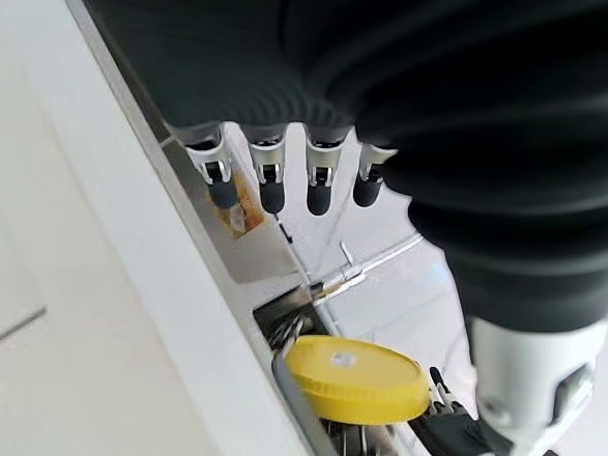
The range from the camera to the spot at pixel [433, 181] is 6.2cm.
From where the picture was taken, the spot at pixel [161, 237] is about 17.7cm away.
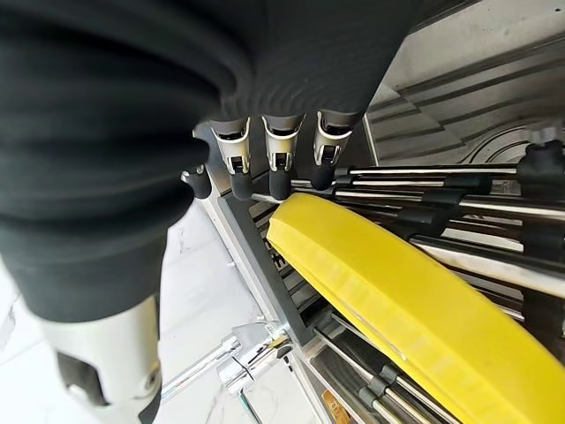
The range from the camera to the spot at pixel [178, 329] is 48.1cm.
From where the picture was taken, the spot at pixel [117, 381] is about 6.6cm away.
